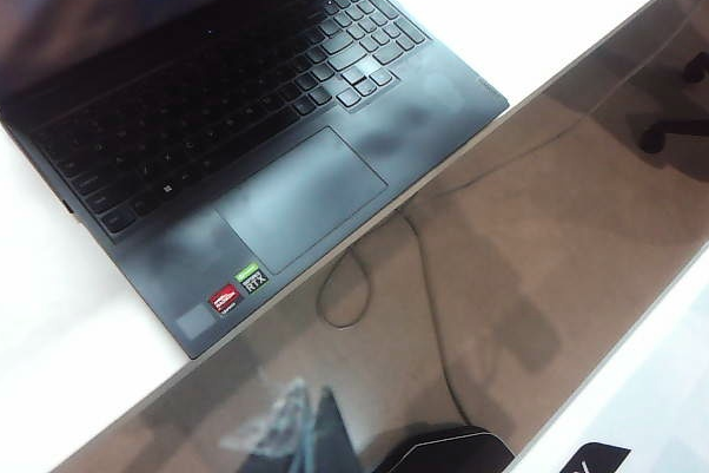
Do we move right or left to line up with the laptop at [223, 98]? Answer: Left
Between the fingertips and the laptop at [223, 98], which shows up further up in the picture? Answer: The laptop at [223, 98]
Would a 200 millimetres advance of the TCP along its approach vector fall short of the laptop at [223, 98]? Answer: Yes
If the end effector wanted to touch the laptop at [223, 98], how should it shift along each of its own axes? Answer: 110 millimetres left, 69 millimetres down, 362 millimetres forward
